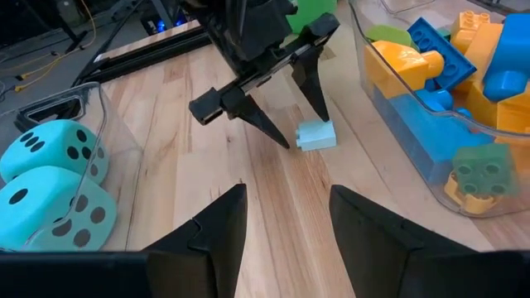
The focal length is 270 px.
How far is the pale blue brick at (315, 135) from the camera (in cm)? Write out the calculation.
Physical span ~ 3.5 cm
Endpoints: (313, 120), (317, 149)
Apparent span = sqrt((317 - 313)**2 + (149 - 120)**2) = 29 px
Depth = focal length * physical span / apparent span = 270 * 3.5 / 29 = 32.6 cm
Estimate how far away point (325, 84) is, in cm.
38.2
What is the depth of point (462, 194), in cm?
20.6
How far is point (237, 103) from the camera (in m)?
0.271
